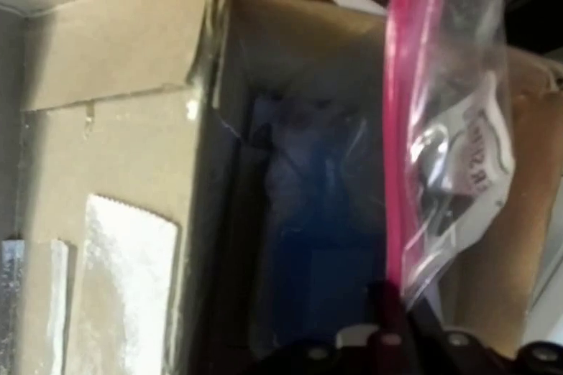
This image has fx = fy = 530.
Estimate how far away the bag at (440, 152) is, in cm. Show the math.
Physical span ≈ 3.5 cm
Endpoints: (383, 154), (512, 150)
Span in the image = √((512 - 383)² + (154 - 150)²) = 129 px
Distance = focal length · physical span / span in the image = 530 · 3.5 / 129 = 14.4 cm
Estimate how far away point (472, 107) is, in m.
0.142
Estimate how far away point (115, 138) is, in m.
0.167
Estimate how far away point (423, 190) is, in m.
0.147
